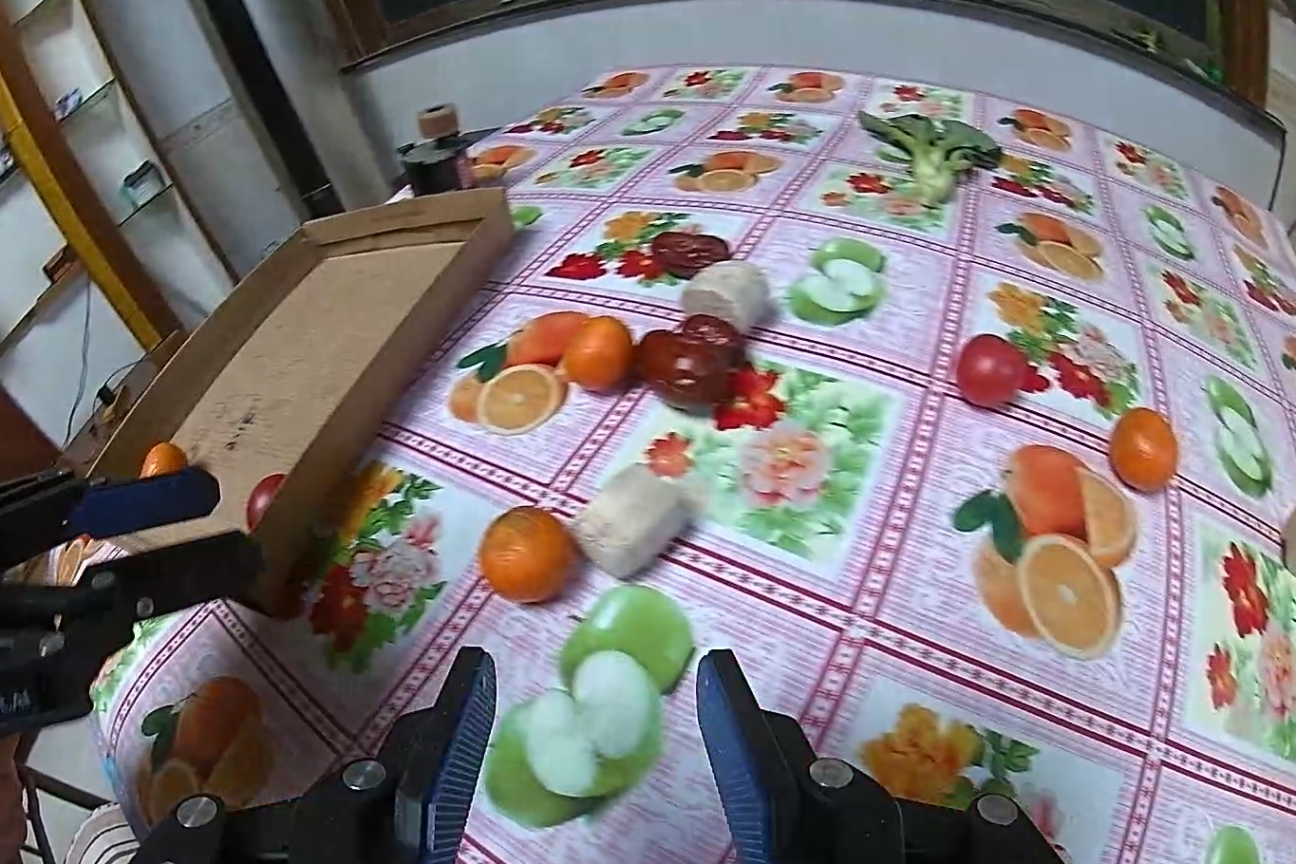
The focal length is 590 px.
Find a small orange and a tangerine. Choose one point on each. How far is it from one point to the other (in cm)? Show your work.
Small orange: pixel (526, 555), depth: about 18.8 cm
Tangerine: pixel (600, 354), depth: about 24.1 cm
Offset across the image: about 8.4 cm
Depth offset = 24.1 - 18.8 = 5.3 cm
Distance = sqrt(offset across the image^2 + depth offset^2) = sqrt(8.4^2 + 5.3^2) = 9.9 cm
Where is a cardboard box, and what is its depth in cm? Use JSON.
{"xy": [299, 366], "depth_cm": 33.4}
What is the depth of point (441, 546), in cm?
22.9
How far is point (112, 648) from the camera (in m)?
0.106
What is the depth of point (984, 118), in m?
0.370
